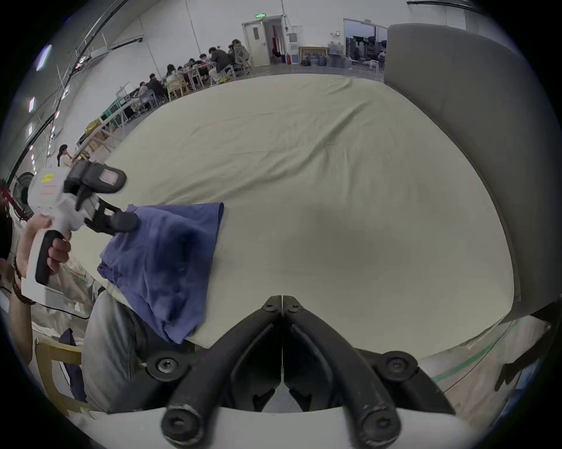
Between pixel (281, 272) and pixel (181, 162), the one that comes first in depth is pixel (281, 272).
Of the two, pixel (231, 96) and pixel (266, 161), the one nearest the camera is pixel (266, 161).
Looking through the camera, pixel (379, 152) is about 0.311 m away.
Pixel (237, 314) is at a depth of 0.192 m.
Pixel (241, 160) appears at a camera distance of 0.340 m.
